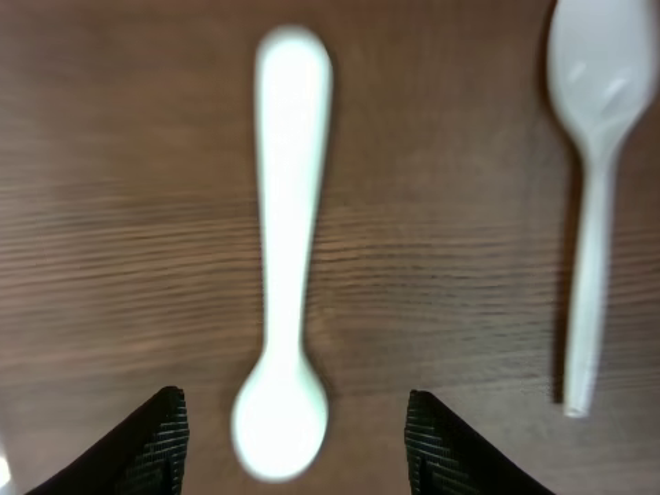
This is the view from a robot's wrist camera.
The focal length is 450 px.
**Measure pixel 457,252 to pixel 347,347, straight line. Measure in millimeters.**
They're about 54 mm apart.

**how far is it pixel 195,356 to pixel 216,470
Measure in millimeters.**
49 mm or so.

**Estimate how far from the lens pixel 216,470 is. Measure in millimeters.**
It's roughly 171 mm from the lens.

